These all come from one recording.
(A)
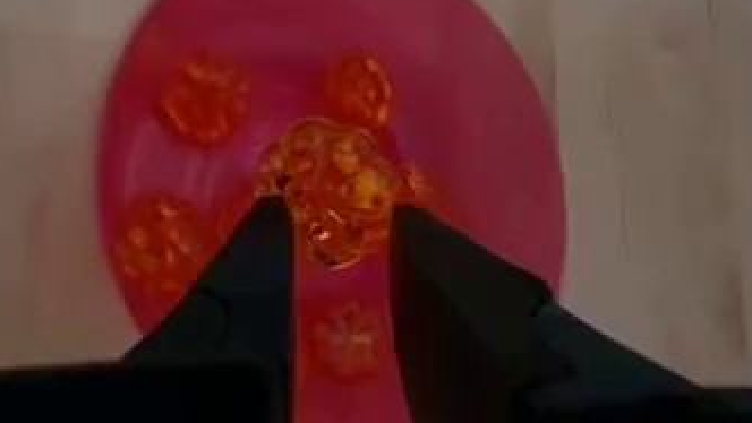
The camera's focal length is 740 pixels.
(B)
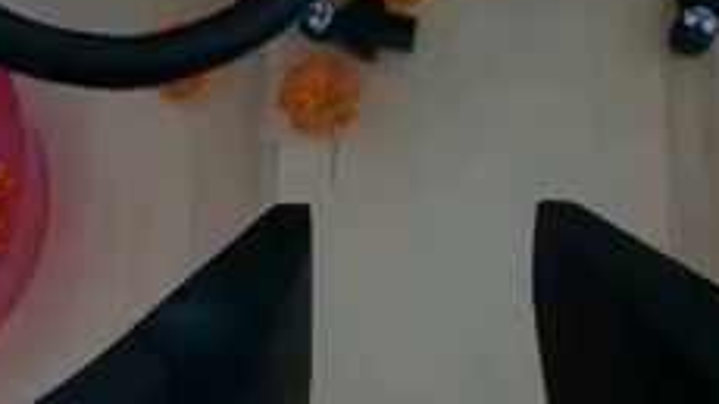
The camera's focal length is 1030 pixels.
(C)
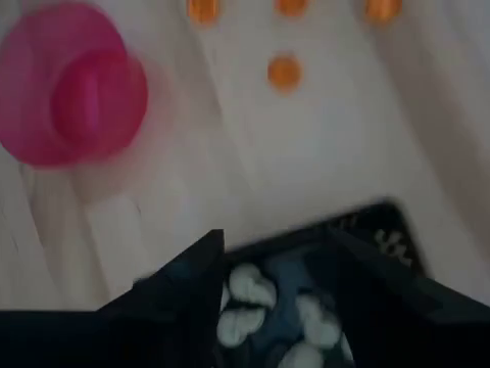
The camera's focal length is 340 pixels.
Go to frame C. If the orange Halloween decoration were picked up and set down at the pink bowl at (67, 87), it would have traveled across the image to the left.
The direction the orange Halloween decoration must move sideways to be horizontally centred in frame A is right.
